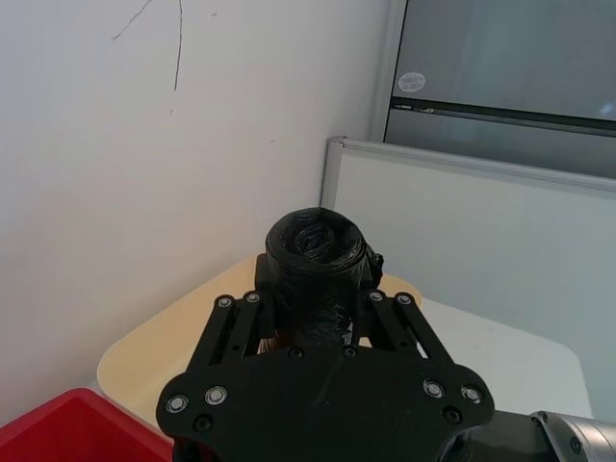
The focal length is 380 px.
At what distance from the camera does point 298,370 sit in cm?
11.3

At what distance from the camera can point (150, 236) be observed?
42.5 cm

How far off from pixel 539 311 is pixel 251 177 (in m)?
0.634

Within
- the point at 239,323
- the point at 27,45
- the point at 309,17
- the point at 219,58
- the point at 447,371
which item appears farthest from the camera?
the point at 309,17

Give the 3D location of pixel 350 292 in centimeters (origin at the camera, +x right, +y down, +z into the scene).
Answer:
(1.9, 2.6, 16.4)

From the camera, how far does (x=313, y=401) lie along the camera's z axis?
0.332 ft

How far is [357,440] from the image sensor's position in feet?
0.310

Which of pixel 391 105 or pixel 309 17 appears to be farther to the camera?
pixel 391 105

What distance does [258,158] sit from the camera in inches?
22.05

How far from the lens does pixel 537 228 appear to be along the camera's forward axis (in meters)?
0.721

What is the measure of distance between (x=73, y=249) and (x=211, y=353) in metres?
0.285

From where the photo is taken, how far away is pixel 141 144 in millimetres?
372

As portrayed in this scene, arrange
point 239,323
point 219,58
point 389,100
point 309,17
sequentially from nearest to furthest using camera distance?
point 239,323 → point 219,58 → point 309,17 → point 389,100

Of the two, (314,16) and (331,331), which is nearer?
(331,331)

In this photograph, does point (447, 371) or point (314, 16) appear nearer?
point (447, 371)

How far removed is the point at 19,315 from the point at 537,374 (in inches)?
26.19

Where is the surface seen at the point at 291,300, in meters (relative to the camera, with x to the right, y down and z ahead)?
(-0.007, 0.029, 0.163)

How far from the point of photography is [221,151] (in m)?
0.481

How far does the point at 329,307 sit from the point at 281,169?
492 millimetres

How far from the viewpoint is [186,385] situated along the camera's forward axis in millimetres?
109

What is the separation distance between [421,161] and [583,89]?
18.80 inches

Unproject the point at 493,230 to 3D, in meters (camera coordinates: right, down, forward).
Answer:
(0.371, -0.004, 0.750)

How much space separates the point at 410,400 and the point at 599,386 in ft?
2.967
